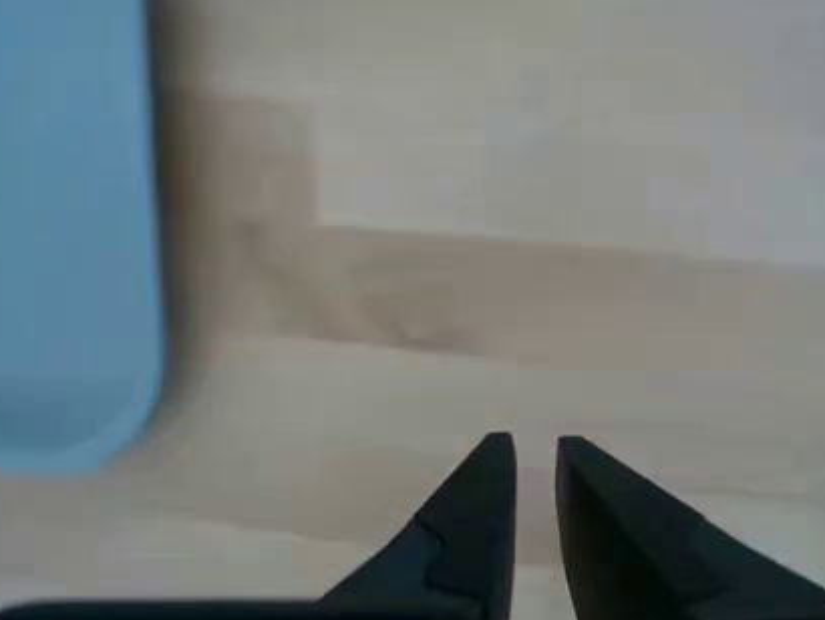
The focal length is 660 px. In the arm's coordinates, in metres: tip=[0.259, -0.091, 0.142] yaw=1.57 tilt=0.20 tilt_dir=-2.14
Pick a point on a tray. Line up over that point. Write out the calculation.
Tray: at (5, 286)
Where the gripper would land: (578, 298)
Error right in the picture ≈ -0.252 m
Error up in the picture ≈ -0.002 m
Picture right, in the arm's axes = (cos(yaw), sin(yaw)) = (cos(1.57), sin(1.57)) = (0.001, 1.000)
Picture up, in the arm's axes = (-sin(yaw), cos(yaw)) = (-1.000, 0.001)
Move = error right * picture right + error up * picture up = -0.252 * (0.001, 1.000) + (-0.002) * (-1.000, 0.001) = (0.002, -0.252) m
Goal = tip + move = (0.259, -0.091) + (0.002, -0.252) = (0.261, -0.343) m
Length of the move = sqrt(0.002^2 + (-0.252)^2) = 0.252 m
Lined up before the move (within 0.02 m)? 0.252 >= 0.02, so no
